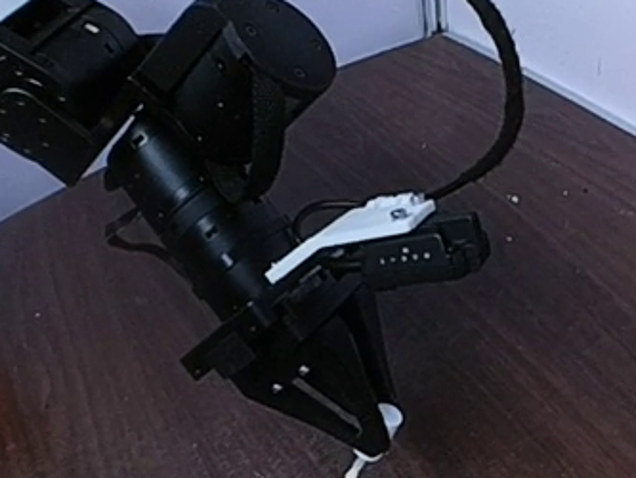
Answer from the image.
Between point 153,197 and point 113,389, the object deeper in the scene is point 113,389.
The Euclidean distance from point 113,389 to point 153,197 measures 233 mm.
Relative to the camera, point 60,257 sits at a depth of 627 mm.
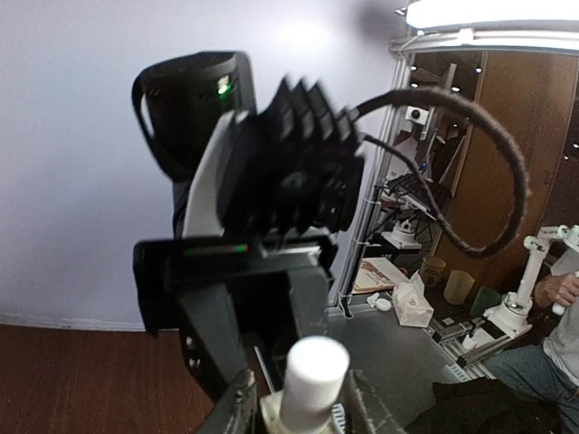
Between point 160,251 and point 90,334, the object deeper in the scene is point 90,334.
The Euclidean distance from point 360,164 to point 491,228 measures 2812 mm.
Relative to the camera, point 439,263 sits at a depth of 2624 mm.
